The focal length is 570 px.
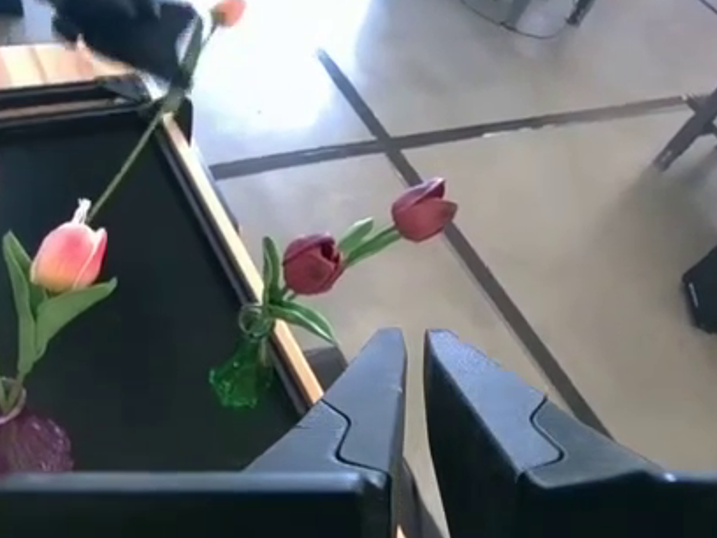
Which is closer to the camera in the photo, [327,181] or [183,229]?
[183,229]

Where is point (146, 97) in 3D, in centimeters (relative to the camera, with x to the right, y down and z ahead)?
(-29.5, -23.9, 80.1)

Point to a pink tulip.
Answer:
[229, 13]

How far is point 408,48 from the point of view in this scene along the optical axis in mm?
2730

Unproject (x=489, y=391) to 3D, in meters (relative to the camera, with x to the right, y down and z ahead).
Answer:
(0.018, 0.017, 0.078)

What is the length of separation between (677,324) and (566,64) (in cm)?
163.3

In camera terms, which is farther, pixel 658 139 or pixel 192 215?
pixel 658 139

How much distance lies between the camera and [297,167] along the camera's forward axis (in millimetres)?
2041

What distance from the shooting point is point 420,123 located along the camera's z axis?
2398 millimetres

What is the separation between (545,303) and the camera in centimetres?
197.5

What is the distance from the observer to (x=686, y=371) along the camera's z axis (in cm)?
196.1

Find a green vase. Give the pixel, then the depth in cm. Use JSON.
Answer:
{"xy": [239, 377], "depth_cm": 58.2}

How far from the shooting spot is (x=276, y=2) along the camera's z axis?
266.7 centimetres

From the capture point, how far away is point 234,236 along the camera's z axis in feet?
2.36

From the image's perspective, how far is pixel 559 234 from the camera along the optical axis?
221.7cm

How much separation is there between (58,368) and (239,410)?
183 millimetres

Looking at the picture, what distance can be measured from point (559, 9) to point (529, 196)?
1.80m

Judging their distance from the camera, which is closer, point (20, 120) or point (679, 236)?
point (20, 120)

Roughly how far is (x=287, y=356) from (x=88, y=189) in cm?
32.9
